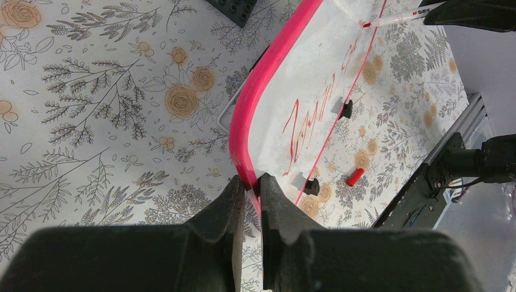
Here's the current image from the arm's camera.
Q: A graduated filter darkens the photo progressively toward its bottom edge. Which of the marker @ (412, 14) or the red cap @ (355, 176) gets darkened more?
A: The red cap
Q: To push the marker @ (412, 14) off the farther of the photo's left and right edges, which side of it do I poke, right or left?
A: Right
Q: With fake shallow focus locked on the nearest part of the scene, which of the red cap @ (355, 176) or the marker @ (412, 14) would look crisper?
A: The marker
Q: Turn the image upside down: which of the red cap @ (355, 176) or the marker @ (412, 14) would now appear lower?
A: The marker
Q: In the camera image, with column numbers increasing leftward, does the red cap @ (355, 176) have a smaller or larger column number than the gripper?
A: Smaller
Q: Looking through the wrist camera, on which side of the gripper would you find the red cap @ (355, 176): left or right?
A: Right
